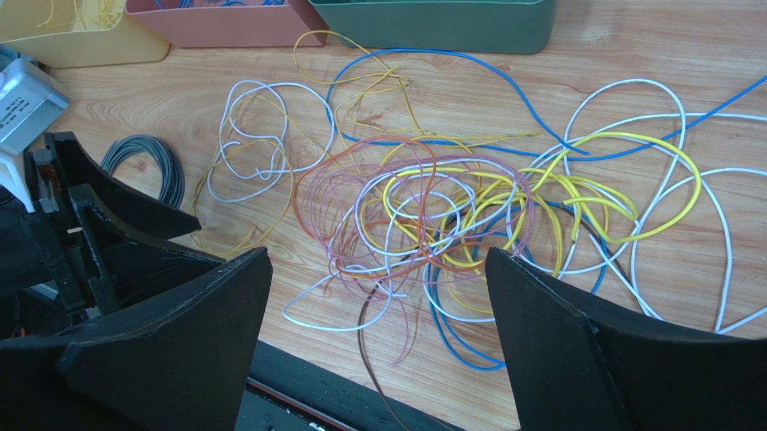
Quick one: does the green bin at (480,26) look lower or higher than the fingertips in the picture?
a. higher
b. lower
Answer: a. higher
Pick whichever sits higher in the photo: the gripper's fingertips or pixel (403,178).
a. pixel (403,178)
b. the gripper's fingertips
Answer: a. pixel (403,178)
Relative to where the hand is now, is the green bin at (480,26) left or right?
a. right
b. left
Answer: a. right
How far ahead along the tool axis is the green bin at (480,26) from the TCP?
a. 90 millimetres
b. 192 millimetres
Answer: b. 192 millimetres
